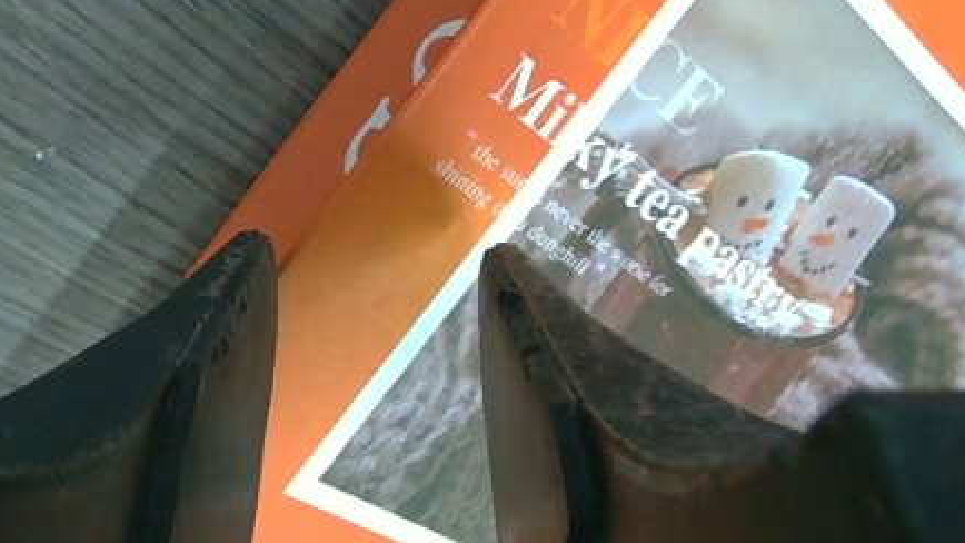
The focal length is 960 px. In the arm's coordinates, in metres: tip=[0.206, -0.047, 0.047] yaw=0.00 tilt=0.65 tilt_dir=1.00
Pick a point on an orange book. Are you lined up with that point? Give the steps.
Orange book: pixel (883, 70)
Going straight down, the gripper lands at: (344, 225)
Offset right in the picture ≈ 0.106 m
Offset up in the picture ≈ 0.019 m
Picture right, in the arm's axes = (cos(yaw), sin(yaw)) = (cos(0.00), sin(0.00)) = (1.000, 0.000)
Picture up, in the arm's axes = (-sin(yaw), cos(yaw)) = (0.000, 1.000)
Move = offset right * picture right + offset up * picture up = 0.106 * (1.000, 0.000) + 0.019 * (0.000, 1.000) = (0.106, 0.019) m
Goal = tip + move = (0.206, -0.047) + (0.106, 0.019) = (0.312, -0.028) m
Distance to move = sqrt(0.106^2 + 0.019^2) = 0.108 m
Lined up (within 0.02 m)? 0.108 >= 0.02, so no
